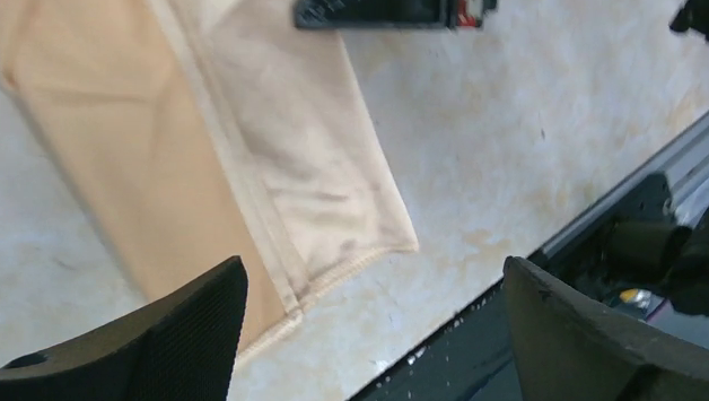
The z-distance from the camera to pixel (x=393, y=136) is 330 mm.
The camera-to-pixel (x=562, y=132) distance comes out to 410 mm.
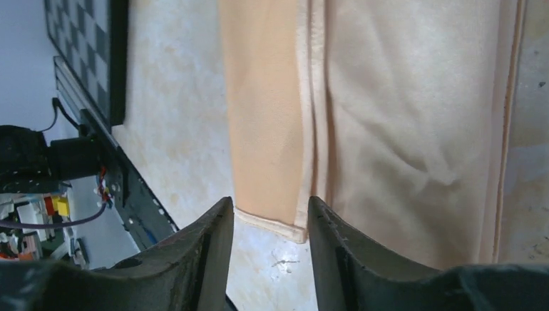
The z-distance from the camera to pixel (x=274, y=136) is 191 mm.
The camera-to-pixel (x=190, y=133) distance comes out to 280 mm.
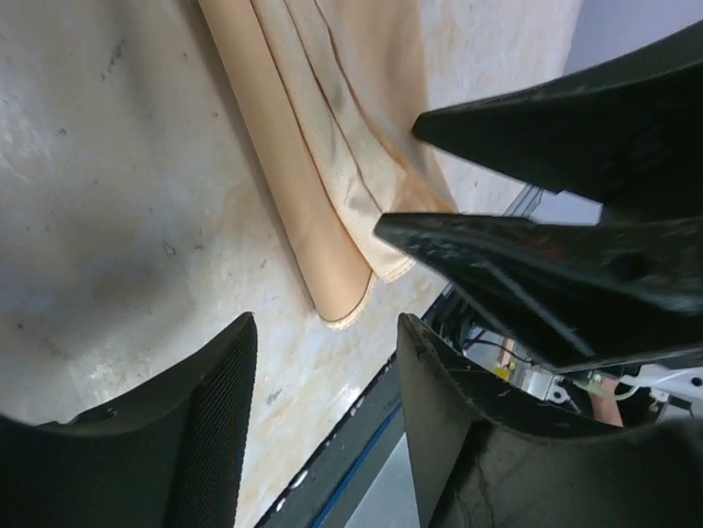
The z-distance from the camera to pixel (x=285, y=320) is 205 mm.
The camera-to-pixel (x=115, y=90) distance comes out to 105 mm.
